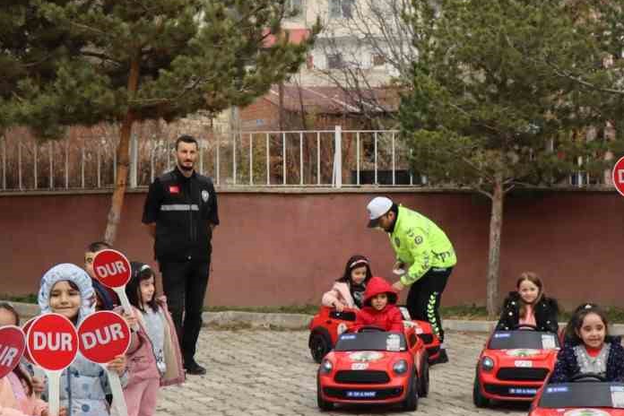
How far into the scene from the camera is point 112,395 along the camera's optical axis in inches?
258

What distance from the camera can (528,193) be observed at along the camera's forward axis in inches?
662

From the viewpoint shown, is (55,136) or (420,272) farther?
(55,136)

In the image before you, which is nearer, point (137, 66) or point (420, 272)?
point (420, 272)

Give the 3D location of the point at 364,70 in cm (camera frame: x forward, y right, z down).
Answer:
(3268, 130, -339)

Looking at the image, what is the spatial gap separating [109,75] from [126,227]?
2221mm

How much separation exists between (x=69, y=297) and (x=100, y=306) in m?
1.48

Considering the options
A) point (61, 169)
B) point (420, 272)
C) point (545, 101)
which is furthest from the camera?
point (61, 169)

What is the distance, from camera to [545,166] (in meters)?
15.5

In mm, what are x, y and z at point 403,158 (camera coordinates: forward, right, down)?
(17331, 1194, -652)

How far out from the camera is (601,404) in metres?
7.64

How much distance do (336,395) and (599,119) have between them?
638 centimetres

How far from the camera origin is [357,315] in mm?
11468

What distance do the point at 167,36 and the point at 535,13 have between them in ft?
15.3

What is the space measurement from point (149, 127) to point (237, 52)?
3.89 meters

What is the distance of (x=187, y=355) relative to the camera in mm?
12296

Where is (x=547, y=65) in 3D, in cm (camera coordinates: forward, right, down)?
(1471, 264, -160)

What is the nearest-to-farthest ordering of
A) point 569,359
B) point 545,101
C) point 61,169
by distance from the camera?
point 569,359
point 545,101
point 61,169

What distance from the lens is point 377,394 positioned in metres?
10.2

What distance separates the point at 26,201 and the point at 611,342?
40.3ft

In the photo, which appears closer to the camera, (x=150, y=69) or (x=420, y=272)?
(x=420, y=272)

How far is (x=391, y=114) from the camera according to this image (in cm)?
2216

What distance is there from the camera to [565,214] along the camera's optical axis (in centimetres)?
1667
